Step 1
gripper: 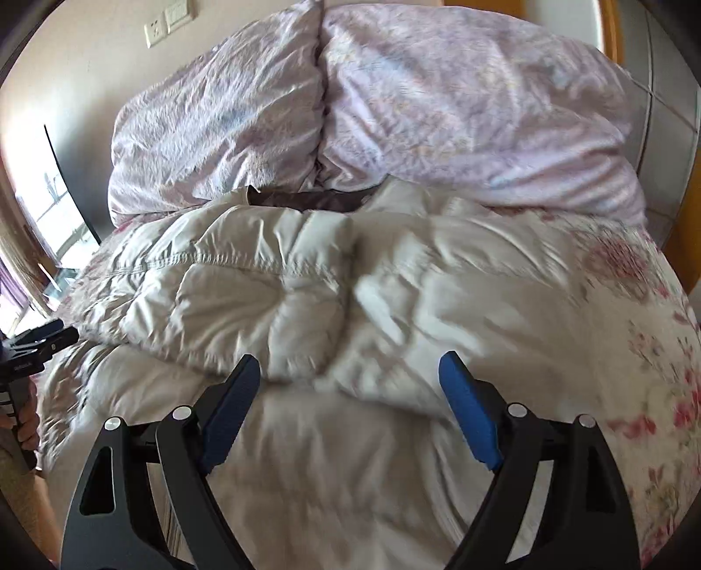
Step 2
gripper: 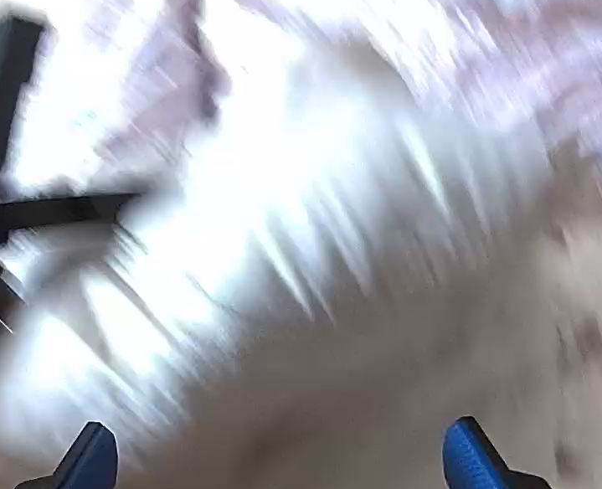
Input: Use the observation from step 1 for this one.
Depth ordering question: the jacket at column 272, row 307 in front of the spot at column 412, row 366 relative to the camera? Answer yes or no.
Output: No
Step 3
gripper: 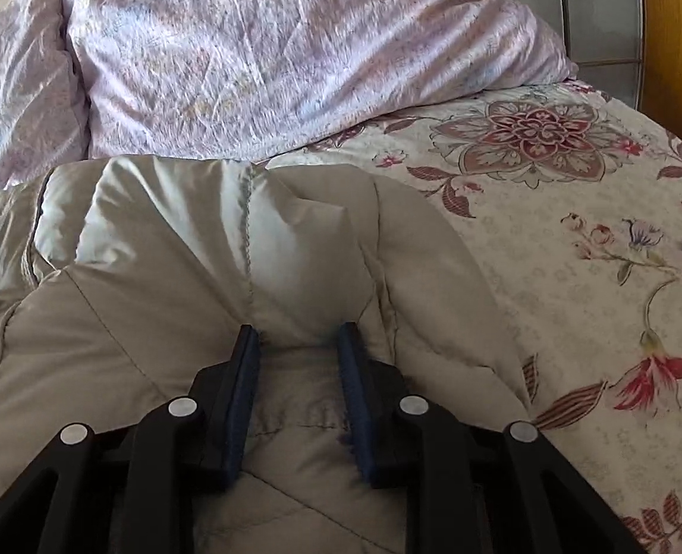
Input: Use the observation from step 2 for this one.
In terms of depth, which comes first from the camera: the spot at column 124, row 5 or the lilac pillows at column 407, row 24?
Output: lilac pillows at column 407, row 24
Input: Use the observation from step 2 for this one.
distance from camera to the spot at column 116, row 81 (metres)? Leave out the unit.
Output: 0.590
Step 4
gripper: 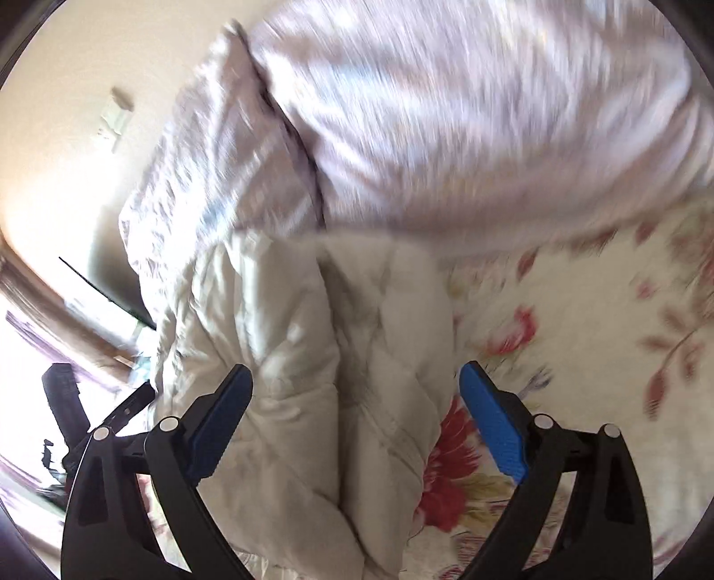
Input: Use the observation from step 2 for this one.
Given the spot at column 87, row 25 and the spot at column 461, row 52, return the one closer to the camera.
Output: spot at column 461, row 52
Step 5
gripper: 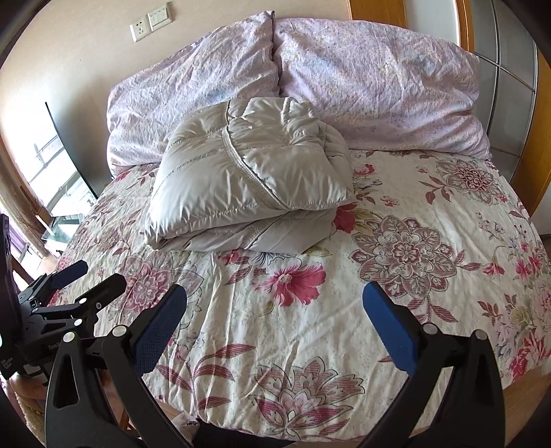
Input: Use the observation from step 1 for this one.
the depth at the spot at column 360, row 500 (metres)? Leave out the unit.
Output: 0.090
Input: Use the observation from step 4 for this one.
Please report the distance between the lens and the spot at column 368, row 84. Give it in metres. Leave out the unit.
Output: 0.195
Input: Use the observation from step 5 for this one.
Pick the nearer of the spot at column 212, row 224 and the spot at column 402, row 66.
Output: spot at column 212, row 224
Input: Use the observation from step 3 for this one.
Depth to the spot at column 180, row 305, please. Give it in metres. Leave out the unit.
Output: 0.117
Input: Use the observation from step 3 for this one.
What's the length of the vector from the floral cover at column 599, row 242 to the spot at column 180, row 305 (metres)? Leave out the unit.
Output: 0.223
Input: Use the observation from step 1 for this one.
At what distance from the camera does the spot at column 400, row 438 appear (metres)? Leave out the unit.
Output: 0.114
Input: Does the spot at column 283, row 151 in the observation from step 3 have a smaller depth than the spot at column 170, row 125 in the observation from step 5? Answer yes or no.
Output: Yes
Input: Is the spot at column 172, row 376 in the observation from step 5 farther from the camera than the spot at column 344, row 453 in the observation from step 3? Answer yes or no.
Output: Yes
